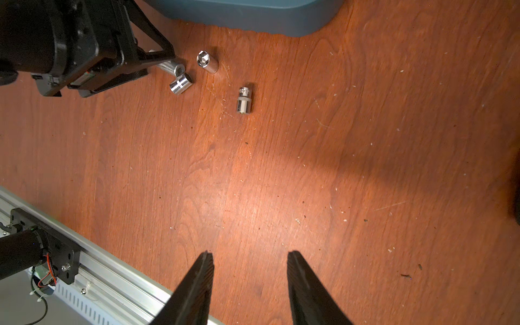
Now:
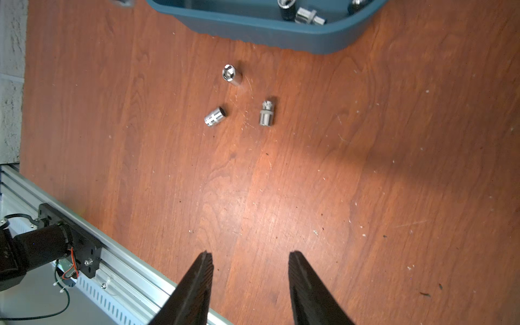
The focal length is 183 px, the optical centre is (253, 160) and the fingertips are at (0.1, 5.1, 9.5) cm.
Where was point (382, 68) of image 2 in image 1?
[357, 49]
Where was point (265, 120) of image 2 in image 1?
[242, 106]
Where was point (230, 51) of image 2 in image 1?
[205, 37]
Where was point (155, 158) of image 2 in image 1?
[132, 153]
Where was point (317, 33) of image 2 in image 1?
[286, 8]
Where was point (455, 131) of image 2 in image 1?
[429, 110]
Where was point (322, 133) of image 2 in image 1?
[300, 118]
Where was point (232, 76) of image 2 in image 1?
[207, 63]
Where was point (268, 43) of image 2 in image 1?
[242, 27]
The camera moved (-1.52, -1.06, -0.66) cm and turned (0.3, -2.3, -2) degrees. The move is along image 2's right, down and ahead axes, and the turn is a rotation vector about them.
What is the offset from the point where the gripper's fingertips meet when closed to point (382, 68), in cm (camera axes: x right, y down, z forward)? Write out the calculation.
In image 1: (357, 49)
Lens distortion: small
With the camera's turn undone = (357, 49) rotated by (-0.3, 2.3, 2) degrees = (371, 52)
Shift in y = 52 - 68 = -16 px
Pixels from centre = 52 - 160 = -108 px
Depth = (focal length * move down - pixels from centre * move ahead) / shift = (183 * (-1.06) - (-108) * (-0.66)) / (-16) = (-193.98 - 71.28) / (-16) = -265.26 / (-16) = 16.6 cm
Right of the camera ~ 11.8 cm
Down from the camera ~ -7.8 cm
From the fingertips = (right, down, depth) - fingertips = (11.8, -7.8, 16.6) - (0.1, 5.1, 9.5) = (11.7, -12.9, 7.1) cm
Would closing now pinch that exact spot? no
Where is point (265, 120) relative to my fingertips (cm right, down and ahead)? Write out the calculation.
In image 1: (242, 106)
Lens distortion: small
With the camera's turn undone = (242, 106) rotated by (-0.3, 2.3, 2) degrees = (251, 107)
Shift in x = 251 - 265 = -14 px
Pixels from centre = 251 - 253 = -2 px
Depth = (focal length * move right - pixels from centre * move ahead) / shift = (183 * (-1.52) - (-2) * (-0.66)) / (-14) = (-278.16 - 1.32) / (-14) = -279.48 / (-14) = 20.0 cm
Right of the camera ~ 1.4 cm
Down from the camera ~ -4.1 cm
From the fingertips = (right, down, depth) - fingertips = (1.4, -4.1, 20.0) - (0.1, 5.1, 9.5) = (1.3, -9.2, 10.5) cm
Would closing now pinch that exact spot? no
